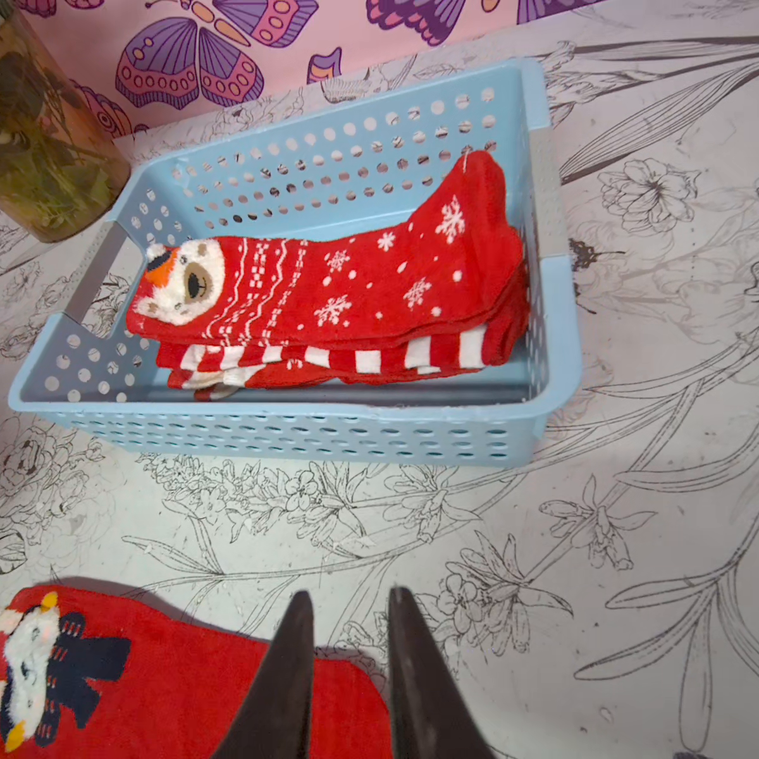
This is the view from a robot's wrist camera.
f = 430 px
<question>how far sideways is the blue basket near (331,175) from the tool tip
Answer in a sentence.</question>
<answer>With respect to the gripper tips, the lateral displacement of the blue basket near (331,175) is 1.6 cm to the left.</answer>
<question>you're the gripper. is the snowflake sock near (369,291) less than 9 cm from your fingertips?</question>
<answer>no</answer>
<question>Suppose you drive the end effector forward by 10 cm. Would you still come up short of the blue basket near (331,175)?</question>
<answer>yes</answer>
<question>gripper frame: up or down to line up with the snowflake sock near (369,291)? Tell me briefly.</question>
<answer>Move up.</answer>
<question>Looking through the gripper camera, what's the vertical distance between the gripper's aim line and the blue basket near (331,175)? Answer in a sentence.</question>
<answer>The gripper's vertical error to the blue basket near (331,175), expressed in its own frame, is 6.8 cm up.</answer>
